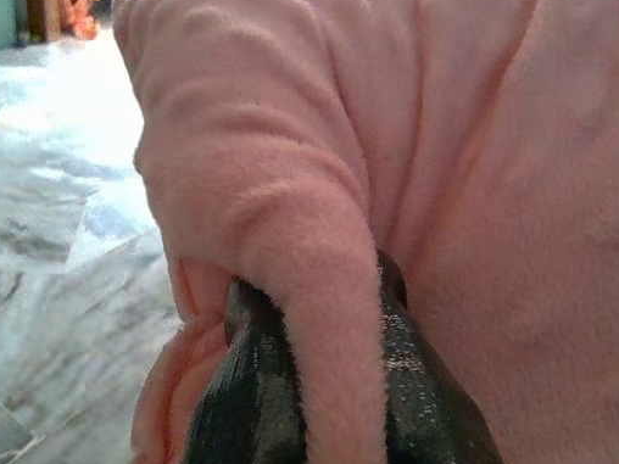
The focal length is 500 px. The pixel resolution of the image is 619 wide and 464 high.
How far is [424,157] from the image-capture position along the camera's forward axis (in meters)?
0.109

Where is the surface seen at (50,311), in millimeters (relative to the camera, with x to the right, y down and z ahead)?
(-539, 165, 1007)

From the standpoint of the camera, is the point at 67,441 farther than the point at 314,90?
Yes

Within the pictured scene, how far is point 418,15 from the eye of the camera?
4.69 inches

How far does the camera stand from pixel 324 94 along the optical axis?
3.94 inches

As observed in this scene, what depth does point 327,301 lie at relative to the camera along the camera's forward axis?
0.199 feet

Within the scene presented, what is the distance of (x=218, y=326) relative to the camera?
0.304ft

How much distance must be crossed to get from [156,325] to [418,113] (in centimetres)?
101.7

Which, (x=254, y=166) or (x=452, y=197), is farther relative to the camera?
(x=452, y=197)

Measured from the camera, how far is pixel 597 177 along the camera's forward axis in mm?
100

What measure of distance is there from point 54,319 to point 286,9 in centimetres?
105.1

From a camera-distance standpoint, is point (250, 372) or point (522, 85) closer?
point (250, 372)

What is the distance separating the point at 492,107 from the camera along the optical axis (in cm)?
11.3

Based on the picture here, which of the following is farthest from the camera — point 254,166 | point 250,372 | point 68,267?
point 68,267

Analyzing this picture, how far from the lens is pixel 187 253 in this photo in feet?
0.286

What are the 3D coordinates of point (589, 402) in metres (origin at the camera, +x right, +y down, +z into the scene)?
(0.045, 0.027, 0.081)

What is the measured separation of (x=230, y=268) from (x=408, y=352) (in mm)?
31

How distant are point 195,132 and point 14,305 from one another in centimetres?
109.8

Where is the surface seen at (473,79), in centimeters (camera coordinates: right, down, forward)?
(3.6, -3.4, 11.5)

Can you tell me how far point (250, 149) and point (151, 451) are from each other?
0.058 m

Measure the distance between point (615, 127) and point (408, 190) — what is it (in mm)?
43

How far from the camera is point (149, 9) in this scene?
0.119 metres

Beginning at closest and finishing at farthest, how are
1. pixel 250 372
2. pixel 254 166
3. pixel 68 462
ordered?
1. pixel 250 372
2. pixel 254 166
3. pixel 68 462
